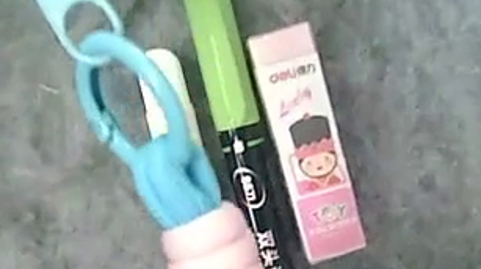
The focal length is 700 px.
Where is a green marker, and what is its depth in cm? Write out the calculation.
Pixel: (226, 68)
Opposite edges: (219, 135), (262, 123)
Size in the image = √((262 − 219)² + (135 − 123)²) = 45 px
Real size ≈ 1.2 cm
Distance from the camera = focal length × real size / size in the image = 700 × 1.2 / 45 = 18.7 cm
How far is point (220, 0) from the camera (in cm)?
17.5
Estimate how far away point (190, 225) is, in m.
0.125
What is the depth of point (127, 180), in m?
0.188
